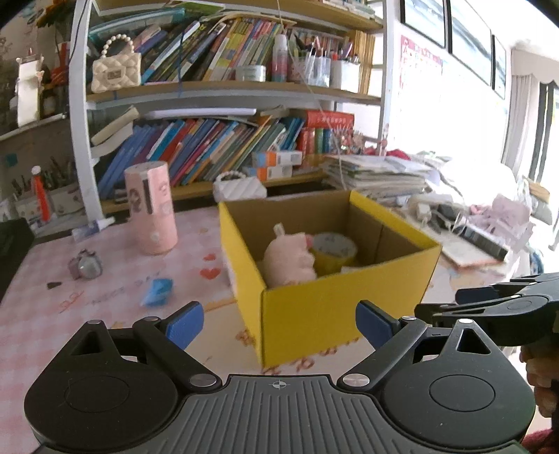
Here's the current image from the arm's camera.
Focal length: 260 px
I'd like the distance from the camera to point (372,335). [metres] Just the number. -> 0.113
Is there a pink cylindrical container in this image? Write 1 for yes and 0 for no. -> 1
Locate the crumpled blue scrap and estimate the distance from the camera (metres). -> (157,292), 0.337m
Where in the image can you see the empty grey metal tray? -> no empty grey metal tray in this image
